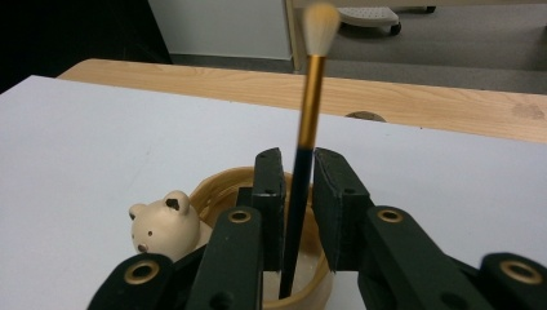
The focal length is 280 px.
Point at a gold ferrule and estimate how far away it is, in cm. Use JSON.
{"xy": [316, 66], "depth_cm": 8.4}
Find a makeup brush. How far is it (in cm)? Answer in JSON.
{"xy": [321, 16], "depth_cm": 7.8}
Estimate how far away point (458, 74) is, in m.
1.276
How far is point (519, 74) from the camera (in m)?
1.208
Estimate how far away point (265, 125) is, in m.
0.288
